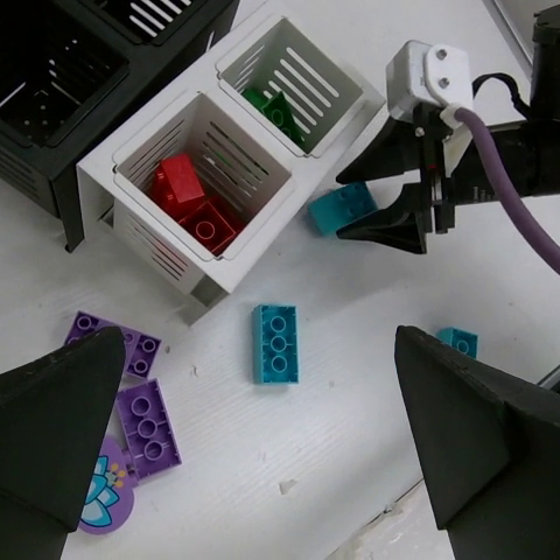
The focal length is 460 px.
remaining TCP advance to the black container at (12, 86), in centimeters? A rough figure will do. 23 cm
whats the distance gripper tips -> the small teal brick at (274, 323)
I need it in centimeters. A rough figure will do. 23 cm
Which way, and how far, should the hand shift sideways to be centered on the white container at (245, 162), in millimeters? 12 mm left
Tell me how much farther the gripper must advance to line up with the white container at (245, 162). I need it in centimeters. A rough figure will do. 17 cm
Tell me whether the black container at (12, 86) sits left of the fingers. yes
